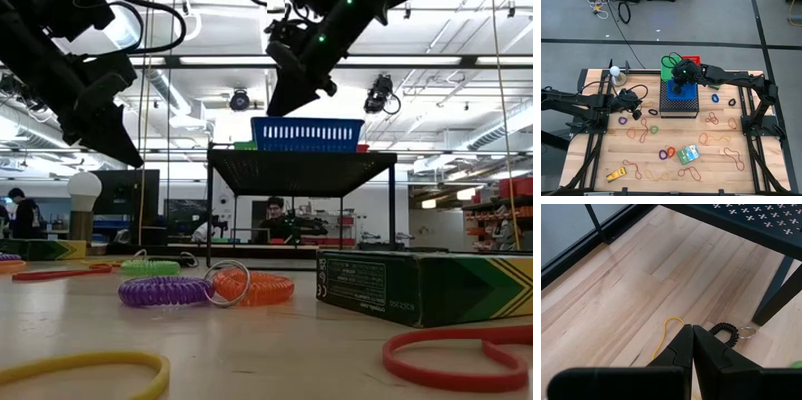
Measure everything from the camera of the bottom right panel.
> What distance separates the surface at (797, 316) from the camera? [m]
0.244m
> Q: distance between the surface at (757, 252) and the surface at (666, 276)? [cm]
16.9cm
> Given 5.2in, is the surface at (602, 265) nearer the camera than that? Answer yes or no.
no
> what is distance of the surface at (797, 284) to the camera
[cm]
15.2cm
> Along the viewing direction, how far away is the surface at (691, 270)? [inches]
11.7in
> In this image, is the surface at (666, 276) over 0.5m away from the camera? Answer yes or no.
no
